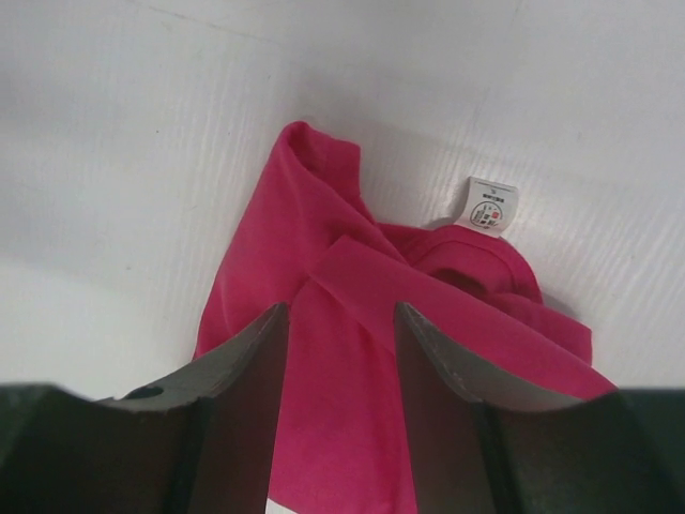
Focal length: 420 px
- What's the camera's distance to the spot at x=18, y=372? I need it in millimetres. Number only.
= 281
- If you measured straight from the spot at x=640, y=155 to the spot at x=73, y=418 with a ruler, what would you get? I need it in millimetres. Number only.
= 241
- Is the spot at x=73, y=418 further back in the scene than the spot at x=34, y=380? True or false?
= False
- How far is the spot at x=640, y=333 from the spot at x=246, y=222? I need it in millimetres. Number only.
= 221
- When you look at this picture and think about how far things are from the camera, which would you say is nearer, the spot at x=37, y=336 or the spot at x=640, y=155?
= spot at x=640, y=155
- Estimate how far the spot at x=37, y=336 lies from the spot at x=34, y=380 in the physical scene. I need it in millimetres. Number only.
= 37
